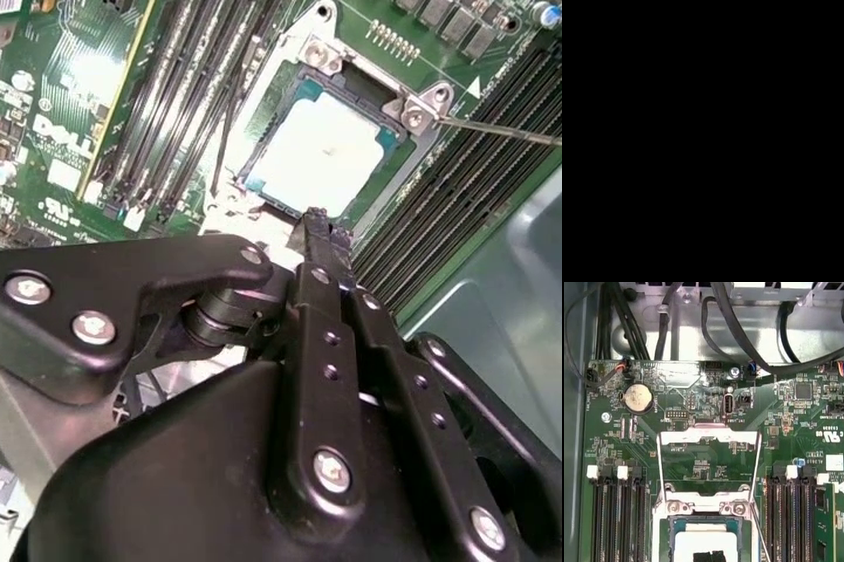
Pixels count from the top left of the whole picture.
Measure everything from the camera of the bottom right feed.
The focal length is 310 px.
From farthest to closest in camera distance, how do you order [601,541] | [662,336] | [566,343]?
[662,336] > [601,541] > [566,343]

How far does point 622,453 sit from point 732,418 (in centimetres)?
8.5

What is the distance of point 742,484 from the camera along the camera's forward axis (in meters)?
0.222

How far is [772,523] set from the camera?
0.709 ft

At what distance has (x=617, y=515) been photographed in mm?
214

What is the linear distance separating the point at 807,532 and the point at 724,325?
0.170m

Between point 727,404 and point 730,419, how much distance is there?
15 millimetres

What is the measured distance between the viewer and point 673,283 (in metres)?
0.240

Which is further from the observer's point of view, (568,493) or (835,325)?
(835,325)

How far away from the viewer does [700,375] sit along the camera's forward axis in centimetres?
23.3

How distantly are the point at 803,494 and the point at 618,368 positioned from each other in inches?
6.14

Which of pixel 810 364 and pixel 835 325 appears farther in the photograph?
pixel 835 325

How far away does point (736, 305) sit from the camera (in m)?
0.257

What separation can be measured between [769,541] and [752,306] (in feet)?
0.603

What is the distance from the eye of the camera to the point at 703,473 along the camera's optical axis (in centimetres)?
22.2

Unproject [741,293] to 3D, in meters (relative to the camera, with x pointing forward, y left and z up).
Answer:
(0.163, -0.019, 0.066)

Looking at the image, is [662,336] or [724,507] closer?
[724,507]

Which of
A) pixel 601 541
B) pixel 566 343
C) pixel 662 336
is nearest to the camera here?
pixel 566 343

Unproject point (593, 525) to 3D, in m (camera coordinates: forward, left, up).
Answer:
(0.209, 0.077, -0.072)

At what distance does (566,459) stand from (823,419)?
18.4 cm

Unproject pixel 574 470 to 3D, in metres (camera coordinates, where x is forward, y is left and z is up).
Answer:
(0.211, 0.091, -0.034)

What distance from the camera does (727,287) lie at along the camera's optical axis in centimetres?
16.5

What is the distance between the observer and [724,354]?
24.7 cm
